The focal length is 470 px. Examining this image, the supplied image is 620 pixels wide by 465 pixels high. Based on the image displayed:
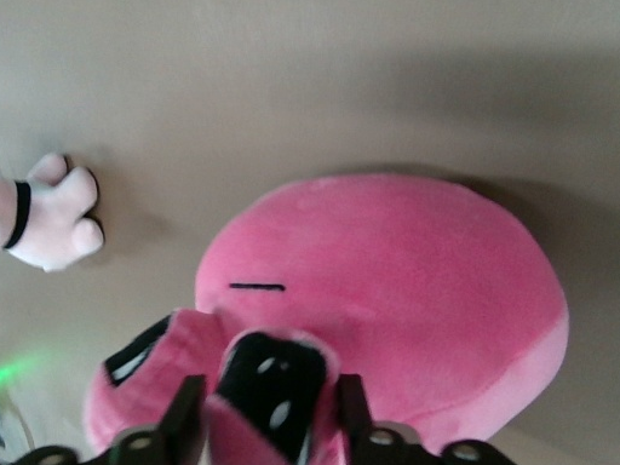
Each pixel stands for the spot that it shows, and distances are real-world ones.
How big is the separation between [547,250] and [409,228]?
0.098m

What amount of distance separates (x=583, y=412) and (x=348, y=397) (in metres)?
0.196

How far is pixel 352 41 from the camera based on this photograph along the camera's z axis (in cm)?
27.9

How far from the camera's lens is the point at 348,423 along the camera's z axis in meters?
0.128

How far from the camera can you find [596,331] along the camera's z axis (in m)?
0.247

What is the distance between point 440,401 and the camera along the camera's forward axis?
16.9 cm

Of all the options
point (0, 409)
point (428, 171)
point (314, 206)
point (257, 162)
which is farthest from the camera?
point (0, 409)

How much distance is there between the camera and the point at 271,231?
0.687 ft

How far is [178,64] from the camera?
372mm

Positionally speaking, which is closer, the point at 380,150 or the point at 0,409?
the point at 380,150

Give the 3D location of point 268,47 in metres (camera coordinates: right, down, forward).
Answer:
(-0.029, -0.126, 0.317)

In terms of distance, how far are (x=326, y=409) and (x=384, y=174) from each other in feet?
0.522

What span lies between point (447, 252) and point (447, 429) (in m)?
0.067

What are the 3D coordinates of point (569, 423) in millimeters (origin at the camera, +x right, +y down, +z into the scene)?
(149, 109, 270)

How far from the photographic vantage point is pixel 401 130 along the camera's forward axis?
278 millimetres

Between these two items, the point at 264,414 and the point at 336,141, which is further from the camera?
the point at 336,141

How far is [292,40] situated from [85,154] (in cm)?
29.9

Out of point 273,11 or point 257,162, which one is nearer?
point 273,11

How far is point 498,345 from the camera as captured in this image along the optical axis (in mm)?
178

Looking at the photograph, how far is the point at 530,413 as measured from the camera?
0.283 metres

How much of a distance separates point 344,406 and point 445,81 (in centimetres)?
18.9

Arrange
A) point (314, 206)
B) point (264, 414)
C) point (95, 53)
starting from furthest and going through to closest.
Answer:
point (95, 53), point (314, 206), point (264, 414)

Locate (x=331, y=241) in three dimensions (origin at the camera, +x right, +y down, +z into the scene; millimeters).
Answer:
(9, 4, 198)
